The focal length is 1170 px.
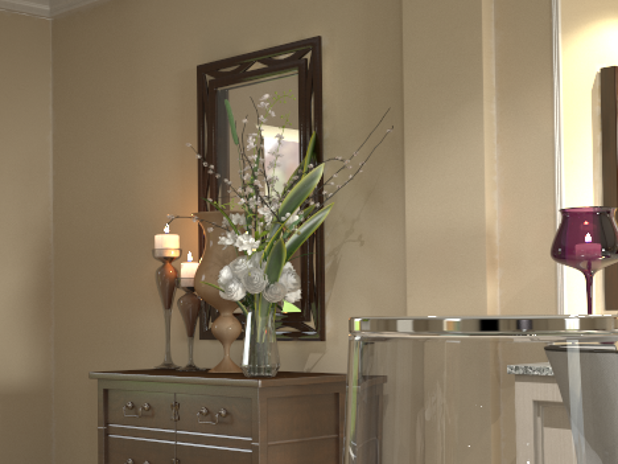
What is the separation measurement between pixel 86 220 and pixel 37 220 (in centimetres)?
25

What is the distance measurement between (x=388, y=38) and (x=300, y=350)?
1.05 metres

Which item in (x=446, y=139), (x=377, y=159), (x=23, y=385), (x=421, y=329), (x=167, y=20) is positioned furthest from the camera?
(x=23, y=385)

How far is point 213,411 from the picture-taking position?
3.52m

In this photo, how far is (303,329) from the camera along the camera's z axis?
3837 millimetres

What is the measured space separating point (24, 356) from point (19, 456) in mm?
411

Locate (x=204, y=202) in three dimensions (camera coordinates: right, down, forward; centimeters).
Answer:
(-38, -10, 419)

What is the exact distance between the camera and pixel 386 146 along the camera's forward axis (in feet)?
12.1

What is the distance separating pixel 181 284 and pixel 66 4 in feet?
5.07

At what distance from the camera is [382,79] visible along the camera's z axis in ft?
12.1

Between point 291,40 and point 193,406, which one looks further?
point 291,40

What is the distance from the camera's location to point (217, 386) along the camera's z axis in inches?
137

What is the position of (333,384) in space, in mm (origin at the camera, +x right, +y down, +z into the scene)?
(74, 469, 3610)

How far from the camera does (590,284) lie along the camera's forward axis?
2.96 metres

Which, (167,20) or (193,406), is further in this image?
(167,20)

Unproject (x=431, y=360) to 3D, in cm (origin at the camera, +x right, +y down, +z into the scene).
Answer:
(9, 9, 85)

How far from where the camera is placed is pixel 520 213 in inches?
131

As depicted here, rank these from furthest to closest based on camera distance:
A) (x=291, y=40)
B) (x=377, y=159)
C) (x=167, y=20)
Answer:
1. (x=167, y=20)
2. (x=291, y=40)
3. (x=377, y=159)

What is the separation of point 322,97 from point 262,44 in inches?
14.1

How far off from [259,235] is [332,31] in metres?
0.77

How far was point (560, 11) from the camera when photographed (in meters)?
3.29

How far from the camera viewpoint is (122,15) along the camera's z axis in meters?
4.62

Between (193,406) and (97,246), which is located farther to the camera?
(97,246)
